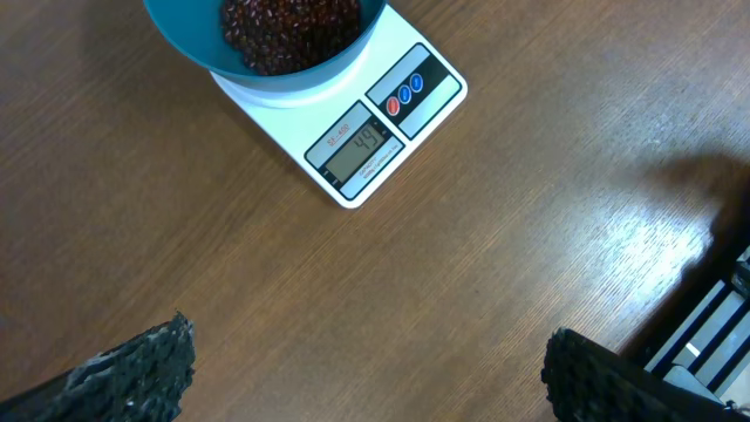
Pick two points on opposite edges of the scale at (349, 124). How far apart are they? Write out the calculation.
Actual span ≈ 15.3 cm
Edge pixels: (280, 146), (405, 21)
Span in the image = √((405 − 280)² + (146 − 21)²) = 177 px
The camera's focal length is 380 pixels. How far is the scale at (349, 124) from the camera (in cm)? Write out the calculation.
Depth = focal length × actual span / span in the image = 380 × 15.3 / 177 = 32.8 cm
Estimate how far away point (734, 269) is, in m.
0.314
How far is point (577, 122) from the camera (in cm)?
34.4
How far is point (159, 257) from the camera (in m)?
0.325
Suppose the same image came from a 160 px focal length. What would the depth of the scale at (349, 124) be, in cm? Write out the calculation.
Depth = focal length × actual span / span in the image = 160 × 15.3 / 177 = 13.8 cm
